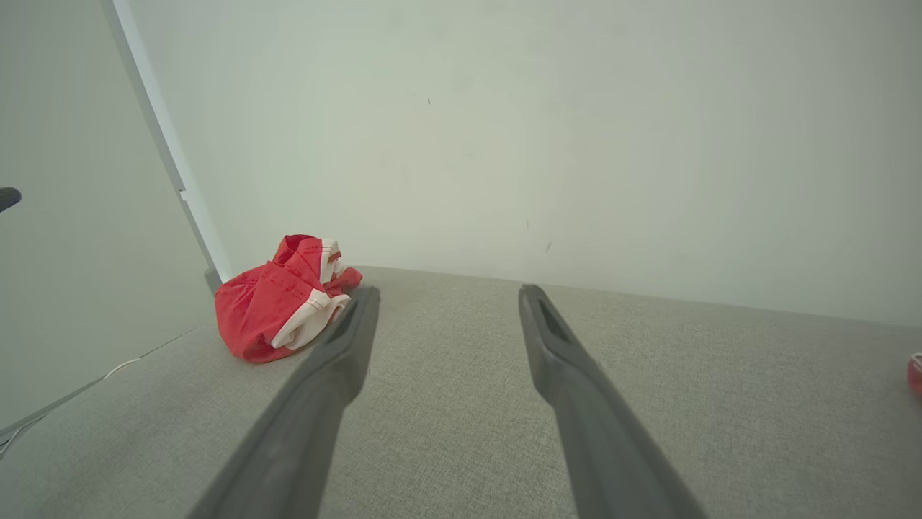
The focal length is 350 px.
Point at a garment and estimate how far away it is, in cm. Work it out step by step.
Position in the image: (281, 298)
Endpoints: (226, 344), (340, 256)
Apparent size = √((340 - 226)² + (344 - 256)²) = 144 px
Real size ≈ 15.4 cm
Depth = focal length · real size / apparent size = 350 · 15.4 / 144 = 37.4 cm
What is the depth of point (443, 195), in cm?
60.6
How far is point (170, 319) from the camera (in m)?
1.015
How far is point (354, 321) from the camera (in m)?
0.092
